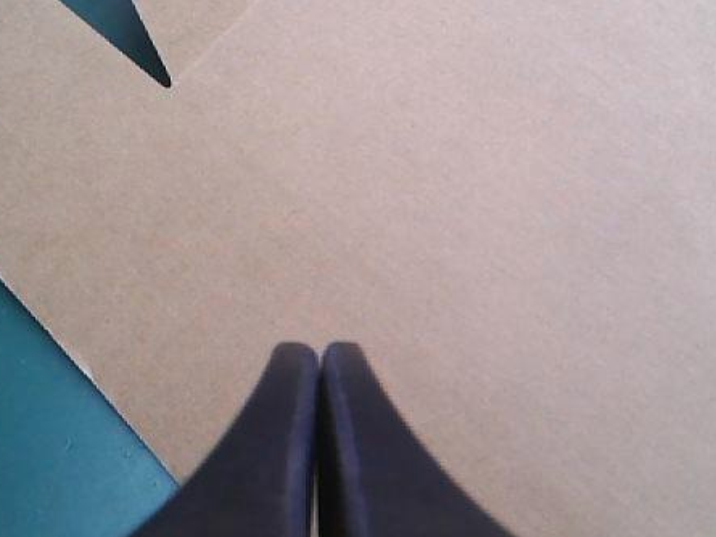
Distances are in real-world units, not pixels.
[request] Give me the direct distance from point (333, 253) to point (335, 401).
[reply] 0.196 m.
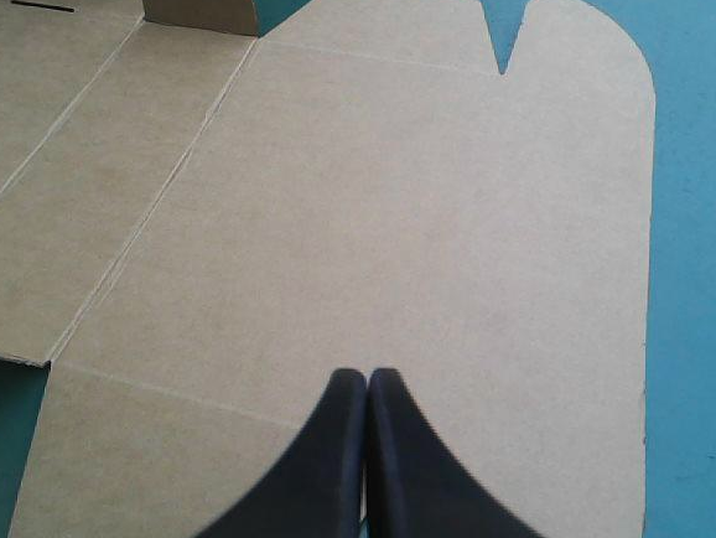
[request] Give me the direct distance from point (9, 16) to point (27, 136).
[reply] 0.138 m.
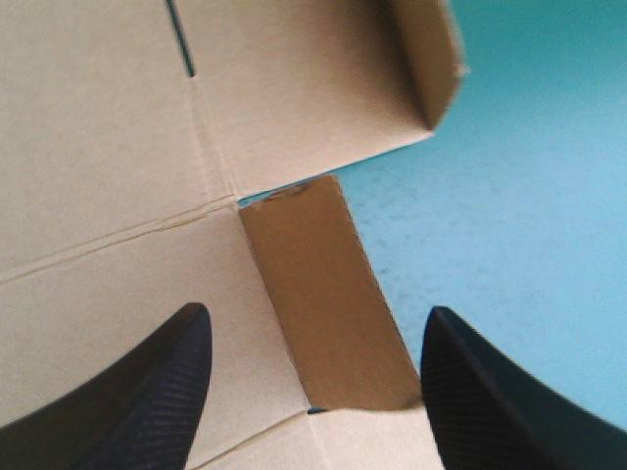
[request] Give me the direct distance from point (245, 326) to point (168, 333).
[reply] 0.122 m.
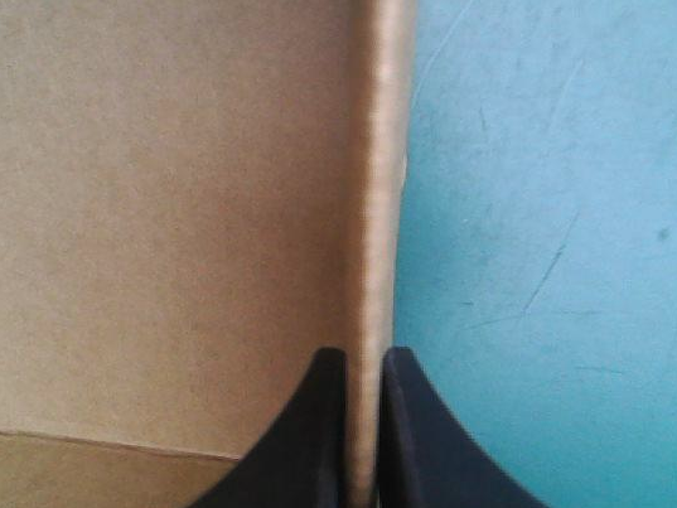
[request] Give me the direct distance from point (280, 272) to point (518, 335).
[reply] 0.099 m.
